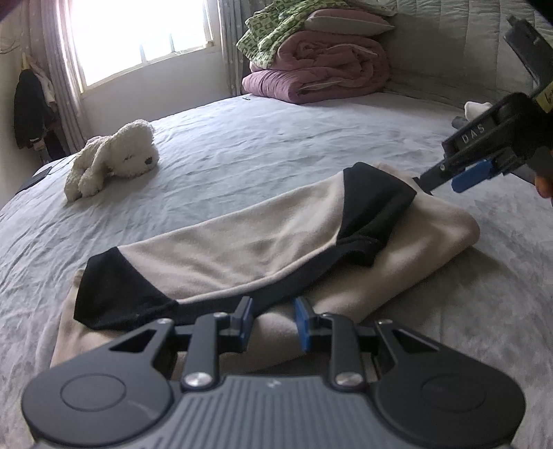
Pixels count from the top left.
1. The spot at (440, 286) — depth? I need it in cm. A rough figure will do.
18cm
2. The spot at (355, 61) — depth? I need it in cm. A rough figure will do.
85cm
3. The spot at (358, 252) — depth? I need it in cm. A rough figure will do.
18cm
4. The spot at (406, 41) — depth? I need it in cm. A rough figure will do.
73cm
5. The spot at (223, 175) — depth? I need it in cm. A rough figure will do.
41cm
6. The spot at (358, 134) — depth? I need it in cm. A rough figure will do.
48cm
